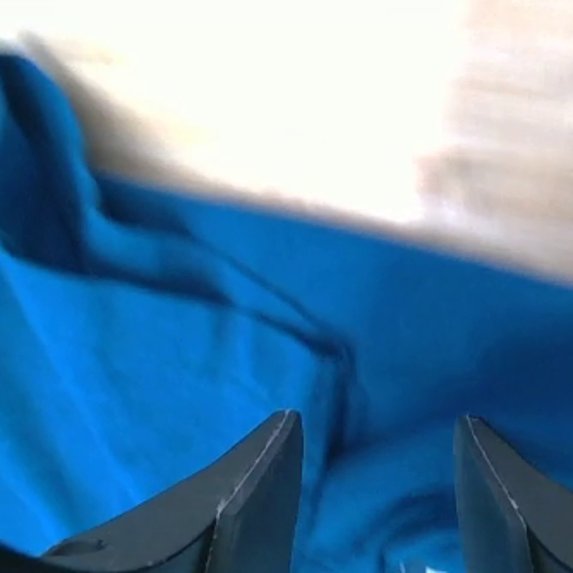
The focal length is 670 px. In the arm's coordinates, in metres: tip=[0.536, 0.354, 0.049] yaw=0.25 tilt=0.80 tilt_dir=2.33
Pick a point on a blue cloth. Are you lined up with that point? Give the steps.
Blue cloth: at (69, 333)
Where the gripper would land if lowered vertically: (399, 411)
Error right in the picture ~ -0.092 m
Error up in the picture ~ 0.014 m
Picture right, in the arm's axes = (cos(yaw), sin(yaw)) = (cos(0.25), sin(0.25)) = (0.969, 0.247)
Picture up, in the arm's axes = (-sin(yaw), cos(yaw)) = (-0.247, 0.969)
Move = error right * picture right + error up * picture up = -0.092 * (0.969, 0.247) + 0.014 * (-0.247, 0.969) = (-0.093, -0.009) m
Target = tip + move = (0.536, 0.354) + (-0.093, -0.009) = (0.443, 0.345) m
Length of the move = sqrt((-0.093)**2 + (-0.009)**2) = 0.093 m
Lined up (within 0.02 m)? 0.093 >= 0.02, so no
